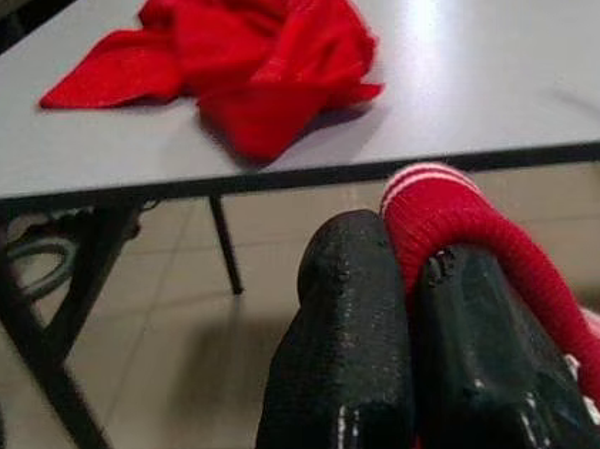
Identify whichever of pixel column 388, row 63 and pixel column 426, row 312 lies farther from the camera. -> Pixel column 388, row 63.
Check if pixel column 116, row 107 is closer to camera than pixel column 385, row 288. True or false? -> False.
How far is pixel column 301, row 328 from where the picture was taken? Spell it out. -> Seven centimetres.
How much distance lies between pixel column 301, row 328 and pixel column 385, row 288, point to point? Spell it out. -> One centimetre.
what's the gap in depth from pixel column 385, row 271 to pixel column 77, row 302
Spell it out. -> Sixty centimetres.
Next, the distance between pixel column 77, row 302 and pixel column 426, row 312. Spell it out. -> Sixty-six centimetres.
